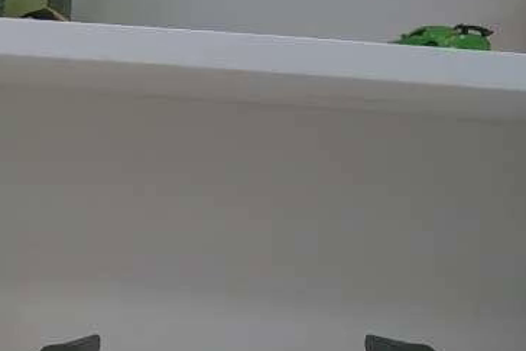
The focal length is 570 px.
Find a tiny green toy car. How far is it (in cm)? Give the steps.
Position in the image: (431, 35)
Edge pixels: (411, 33), (488, 38)
Size in pixels = √((488 − 411)² + (38 − 33)²) = 77 px
True size ≈ 4.4 cm
Distance from the camera = focal length × true size ÷ size in pixels = 570 × 4.4 ÷ 77 = 32.6 cm
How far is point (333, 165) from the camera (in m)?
0.52
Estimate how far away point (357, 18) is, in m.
0.50
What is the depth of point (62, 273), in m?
0.54
